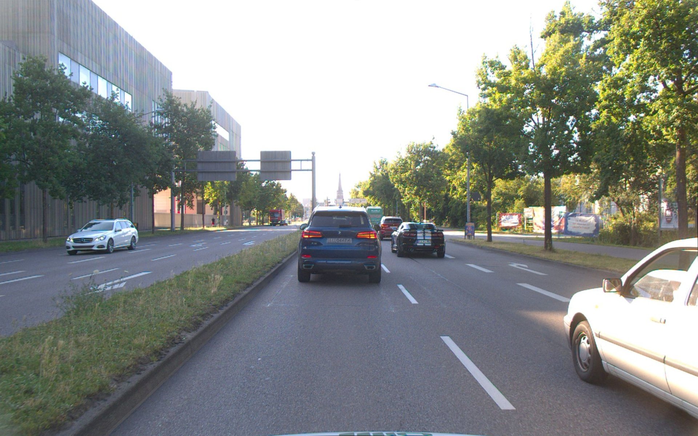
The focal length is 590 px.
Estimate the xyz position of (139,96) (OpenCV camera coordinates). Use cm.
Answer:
(-2596, -1354, 7068)

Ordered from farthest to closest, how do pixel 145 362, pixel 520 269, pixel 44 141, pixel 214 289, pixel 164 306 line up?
1. pixel 44 141
2. pixel 520 269
3. pixel 214 289
4. pixel 164 306
5. pixel 145 362

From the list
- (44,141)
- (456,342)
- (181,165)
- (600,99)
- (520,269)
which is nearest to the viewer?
(456,342)

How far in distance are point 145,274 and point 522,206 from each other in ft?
173

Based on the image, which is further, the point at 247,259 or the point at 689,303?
the point at 247,259

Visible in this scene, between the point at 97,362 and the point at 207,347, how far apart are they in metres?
1.76

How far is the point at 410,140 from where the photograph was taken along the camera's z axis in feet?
215

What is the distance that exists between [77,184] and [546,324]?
41.8 metres

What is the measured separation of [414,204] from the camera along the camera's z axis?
65.8 meters

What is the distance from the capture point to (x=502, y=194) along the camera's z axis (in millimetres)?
66806

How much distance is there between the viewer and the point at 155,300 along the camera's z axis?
337 inches

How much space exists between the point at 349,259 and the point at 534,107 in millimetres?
16963

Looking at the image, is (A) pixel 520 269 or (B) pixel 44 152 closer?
(A) pixel 520 269

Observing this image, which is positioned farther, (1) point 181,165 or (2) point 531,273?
(1) point 181,165

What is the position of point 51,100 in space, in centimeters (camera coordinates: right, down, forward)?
(-1713, -611, 3309)

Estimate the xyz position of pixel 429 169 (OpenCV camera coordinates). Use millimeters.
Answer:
(7920, -4601, 62377)

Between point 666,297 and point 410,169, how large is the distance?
5910cm

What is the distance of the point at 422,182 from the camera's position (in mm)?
61876

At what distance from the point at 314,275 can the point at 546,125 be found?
47.8ft

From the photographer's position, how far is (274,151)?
203 ft

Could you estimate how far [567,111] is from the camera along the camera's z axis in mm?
22742

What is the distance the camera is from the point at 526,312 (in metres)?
9.77

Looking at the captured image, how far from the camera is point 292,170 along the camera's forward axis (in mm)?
61609
